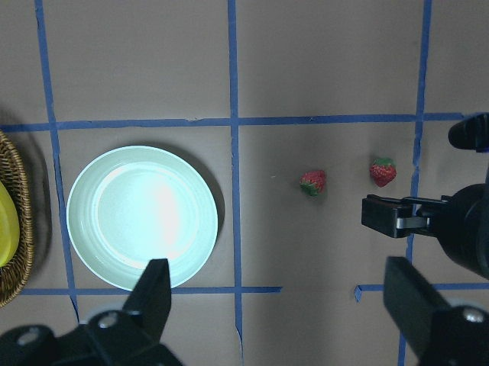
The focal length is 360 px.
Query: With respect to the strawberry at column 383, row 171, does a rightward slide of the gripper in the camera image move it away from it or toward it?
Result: toward it
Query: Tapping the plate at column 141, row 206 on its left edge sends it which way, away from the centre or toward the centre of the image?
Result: toward the centre
